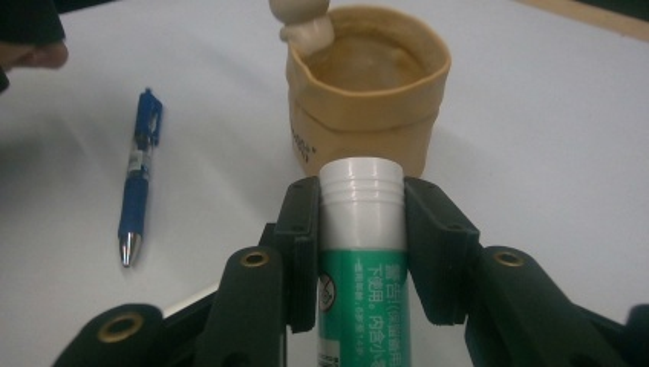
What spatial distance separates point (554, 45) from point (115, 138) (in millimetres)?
362

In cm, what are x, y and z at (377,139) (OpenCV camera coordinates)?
(2.2, -1.8, 14.1)

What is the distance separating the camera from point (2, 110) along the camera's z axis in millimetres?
245

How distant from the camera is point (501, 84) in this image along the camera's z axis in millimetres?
255

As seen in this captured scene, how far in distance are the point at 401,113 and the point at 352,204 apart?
0.067 m

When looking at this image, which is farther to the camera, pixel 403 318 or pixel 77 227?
pixel 77 227

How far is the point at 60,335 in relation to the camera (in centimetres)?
14.3

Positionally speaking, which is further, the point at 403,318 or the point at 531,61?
the point at 531,61

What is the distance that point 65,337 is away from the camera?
0.143m

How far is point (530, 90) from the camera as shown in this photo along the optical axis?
0.250 metres

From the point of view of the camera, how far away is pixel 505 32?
30.7 centimetres

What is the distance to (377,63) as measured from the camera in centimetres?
18.3

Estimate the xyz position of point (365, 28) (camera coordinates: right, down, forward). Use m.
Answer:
(0.021, -0.081, 0.173)

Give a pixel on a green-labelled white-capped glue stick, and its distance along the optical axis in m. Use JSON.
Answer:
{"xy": [362, 253], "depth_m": 0.078}

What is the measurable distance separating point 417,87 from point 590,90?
0.208 metres

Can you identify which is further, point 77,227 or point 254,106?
point 254,106

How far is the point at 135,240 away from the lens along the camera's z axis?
16.4 centimetres

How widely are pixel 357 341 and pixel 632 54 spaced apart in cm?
35.0
